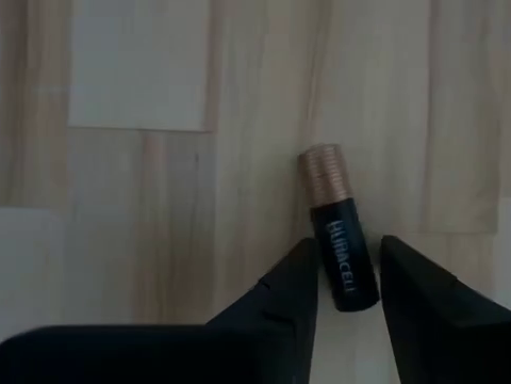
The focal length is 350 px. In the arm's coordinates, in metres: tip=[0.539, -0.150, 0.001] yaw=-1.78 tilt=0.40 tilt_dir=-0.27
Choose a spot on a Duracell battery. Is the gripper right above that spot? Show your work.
Duracell battery: at (340, 236)
Going straight down, the gripper lands at: (342, 252)
Error right in the image ≈ -0.002 m
Error up in the image ≈ 0.006 m
Image right, in the arm's axes = (cos(yaw), sin(yaw)) = (cos(-1.78), sin(-1.78)) = (-0.208, -0.978)
Image up, in the arm's axes = (-sin(yaw), cos(yaw)) = (0.978, -0.208)
Move = error right × image right + error up × image up = -0.002 × (-0.208, -0.978) + 0.006 × (0.978, -0.208) = (0.006, 0.001) m
Target = tip + move = (0.539, -0.150) + (0.006, 0.001) = (0.545, -0.149) m
Length of the move = √(0.006² + 0.001²) = 0.006 m
Lined up (within 0.02 m)? 0.006 < 0.02, so yes
